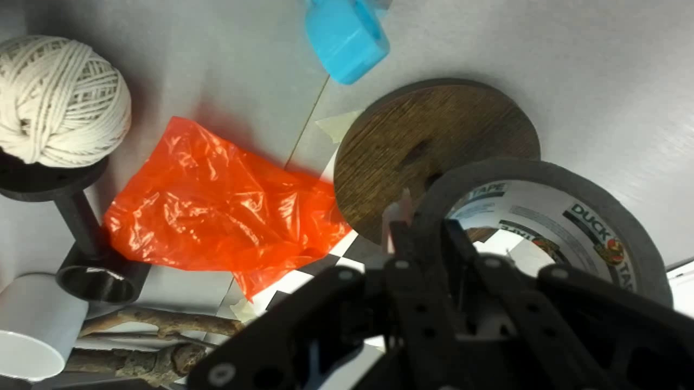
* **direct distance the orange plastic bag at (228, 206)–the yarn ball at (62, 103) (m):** 0.140
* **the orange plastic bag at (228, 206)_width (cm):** 17.9
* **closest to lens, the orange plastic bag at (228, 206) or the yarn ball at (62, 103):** yarn ball
